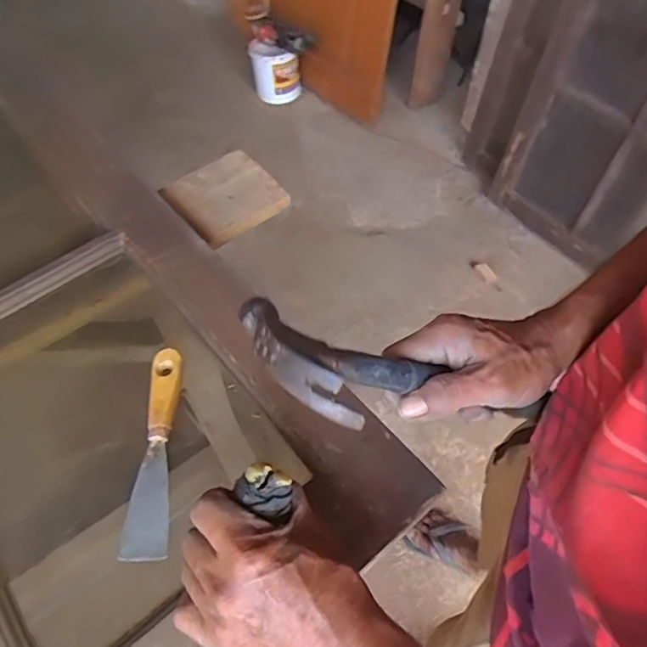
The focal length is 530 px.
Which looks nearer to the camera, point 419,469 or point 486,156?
point 419,469

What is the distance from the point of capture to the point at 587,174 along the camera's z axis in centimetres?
156.3

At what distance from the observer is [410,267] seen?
163.4 cm

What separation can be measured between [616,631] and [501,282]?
4.414 ft

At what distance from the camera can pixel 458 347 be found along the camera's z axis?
0.365 meters

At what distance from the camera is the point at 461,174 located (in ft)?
6.226

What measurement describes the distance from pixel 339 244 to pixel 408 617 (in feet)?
3.415

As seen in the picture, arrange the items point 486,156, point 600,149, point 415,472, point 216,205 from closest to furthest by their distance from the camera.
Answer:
point 415,472, point 216,205, point 600,149, point 486,156

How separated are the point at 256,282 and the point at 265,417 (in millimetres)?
1077

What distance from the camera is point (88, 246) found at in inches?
21.28

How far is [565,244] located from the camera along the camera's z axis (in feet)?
5.409

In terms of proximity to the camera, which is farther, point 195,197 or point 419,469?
point 195,197

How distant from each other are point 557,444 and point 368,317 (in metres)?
1.138

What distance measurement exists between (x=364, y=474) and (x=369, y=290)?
118.5 centimetres

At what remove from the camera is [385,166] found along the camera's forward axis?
6.544ft

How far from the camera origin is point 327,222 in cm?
169.8

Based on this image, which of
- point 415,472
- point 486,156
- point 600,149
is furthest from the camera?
point 486,156

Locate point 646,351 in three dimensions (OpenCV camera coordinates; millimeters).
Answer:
(168, 15, 273)

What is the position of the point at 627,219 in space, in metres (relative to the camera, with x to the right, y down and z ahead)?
(0.847, -0.290, 1.469)

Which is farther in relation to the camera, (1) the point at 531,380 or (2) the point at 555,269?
(2) the point at 555,269

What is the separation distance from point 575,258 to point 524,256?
0.569 feet

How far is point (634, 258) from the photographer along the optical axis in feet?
1.198

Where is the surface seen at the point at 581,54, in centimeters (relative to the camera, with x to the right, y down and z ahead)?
(64.6, -67.4, 132.1)
